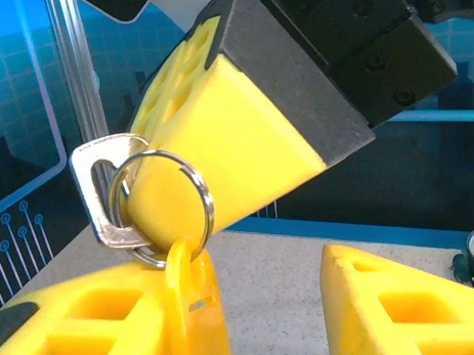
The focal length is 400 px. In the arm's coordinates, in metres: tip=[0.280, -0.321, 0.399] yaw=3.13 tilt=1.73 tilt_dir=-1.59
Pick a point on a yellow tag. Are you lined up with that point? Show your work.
Yellow tag: pixel (195, 314)
Spot straight below the gripper: (258, 265)
Offset right in the image ≈ -0.012 m
Offset up in the image ≈ -0.018 m
Image right, in the arm's axes = (cos(yaw), sin(yaw)) = (cos(3.13), sin(3.13)) = (-1.000, 0.012)
Image up, in the arm's axes = (-sin(yaw), cos(yaw)) = (-0.012, -1.000)
Move = offset right · image right + offset up · image up = -0.012 · (-1.000, 0.012) + (-0.018) · (-0.012, -1.000) = (0.012, 0.018) m
Target = tip + move = (0.280, -0.321) + (0.012, 0.018) = (0.292, -0.303) m
Length of the move = √(0.012² + 0.018²) = 0.022 m
Lined up (within 0.02 m)? 0.022 ≥ 0.02, so no
